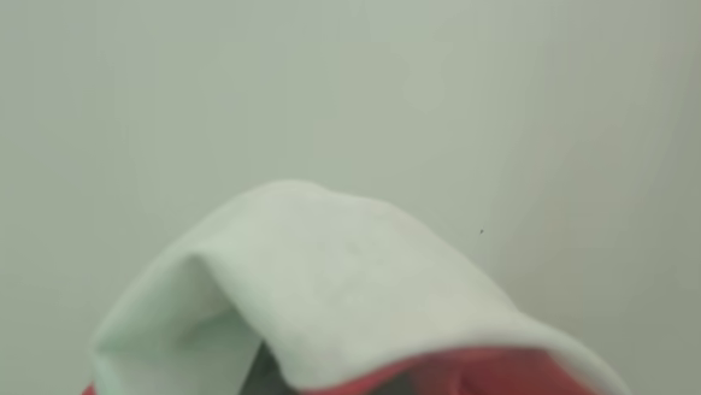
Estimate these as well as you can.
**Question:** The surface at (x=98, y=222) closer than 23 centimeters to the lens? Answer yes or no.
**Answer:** no

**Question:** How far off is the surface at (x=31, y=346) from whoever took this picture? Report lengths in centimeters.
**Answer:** 45.7

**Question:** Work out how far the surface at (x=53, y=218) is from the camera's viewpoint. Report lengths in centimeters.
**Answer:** 44.8

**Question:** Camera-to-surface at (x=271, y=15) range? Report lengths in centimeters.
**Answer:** 47.0

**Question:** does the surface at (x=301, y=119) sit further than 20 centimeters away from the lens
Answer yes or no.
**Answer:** yes

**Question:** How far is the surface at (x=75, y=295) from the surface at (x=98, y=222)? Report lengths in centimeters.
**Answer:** 6.7

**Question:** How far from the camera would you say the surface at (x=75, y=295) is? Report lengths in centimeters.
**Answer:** 46.9

